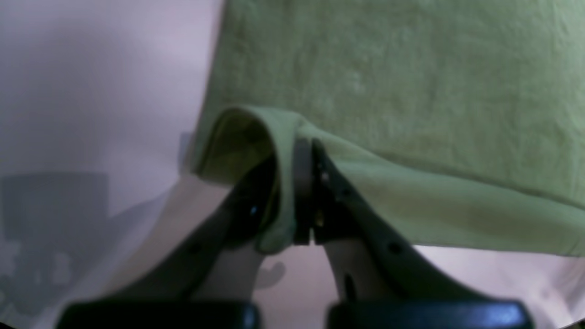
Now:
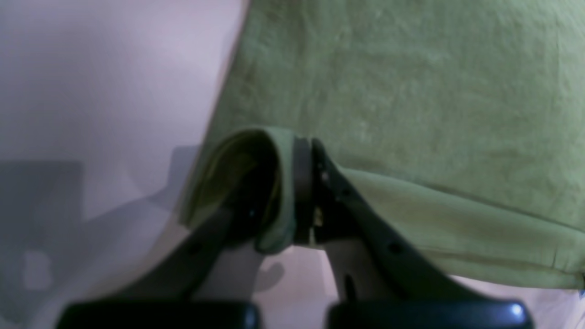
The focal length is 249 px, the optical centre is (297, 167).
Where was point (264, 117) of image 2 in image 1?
[259, 73]
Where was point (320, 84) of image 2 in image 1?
[308, 35]
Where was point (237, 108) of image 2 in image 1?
[230, 62]
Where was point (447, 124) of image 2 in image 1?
[441, 70]
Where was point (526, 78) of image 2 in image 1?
[525, 19]
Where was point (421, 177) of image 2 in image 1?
[416, 123]
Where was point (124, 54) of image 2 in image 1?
[122, 15]
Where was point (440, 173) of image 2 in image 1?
[436, 119]
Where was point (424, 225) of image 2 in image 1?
[421, 171]
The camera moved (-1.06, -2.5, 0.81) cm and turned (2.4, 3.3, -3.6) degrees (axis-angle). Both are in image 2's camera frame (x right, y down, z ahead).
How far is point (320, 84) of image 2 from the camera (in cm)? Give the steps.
Same point in image 1: (308, 35)
Lens distortion: small
Corrected for the turn = (308, 35) rotated by (-2.4, -3.3, 3.6) degrees = (301, 49)
Disparity in y = 49 − 84 = -35 px
Pixels from centre = 49 − 167 = -118 px
Depth = (focal length × move down − pixels from centre × move ahead) / disparity = (249 × (-2.5) − (-118) × 0.81) / (-35) = (-622.5 − (-95.58)) / (-35) = -526.92 / (-35) = 15.1 cm
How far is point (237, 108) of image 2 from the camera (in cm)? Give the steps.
Same point in image 1: (230, 62)
Lens distortion: small
Corrected for the turn = (230, 62) rotated by (-2.4, -3.3, 3.6) degrees = (222, 68)
Disparity in y = 68 − 108 = -40 px
Pixels from centre = 68 − 167 = -99 px
Depth = (focal length × move down − pixels from centre × move ahead) / disparity = (249 × (-2.5) − (-99) × 0.81) / (-40) = (-622.5 − (-80.19)) / (-40) = -542.31 / (-40) = 13.6 cm
